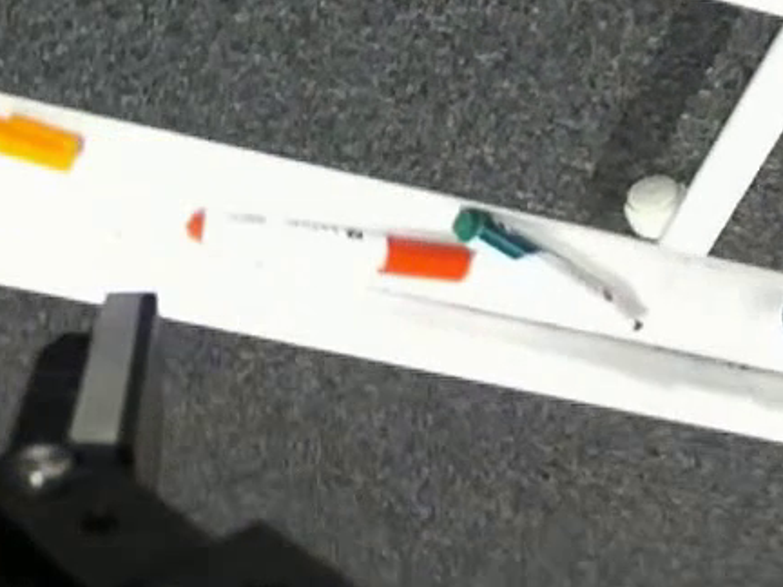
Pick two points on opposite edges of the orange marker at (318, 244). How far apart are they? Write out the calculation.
Real span ≈ 13.7 cm
Opposite edges: (186, 230), (469, 262)
Span in the image = sqrt((469 - 186)^2 + (262 - 230)^2) = 285 px
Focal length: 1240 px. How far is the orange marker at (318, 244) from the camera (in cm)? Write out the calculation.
Depth = focal length * real span / span in the image = 1240 * 13.7 / 285 = 59.6 cm
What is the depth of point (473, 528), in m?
1.908
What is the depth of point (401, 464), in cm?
182.5
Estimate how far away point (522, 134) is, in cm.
149.6
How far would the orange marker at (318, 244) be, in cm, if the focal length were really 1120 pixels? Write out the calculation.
Depth = focal length * real span / span in the image = 1120 * 13.7 / 285 = 53.8 cm
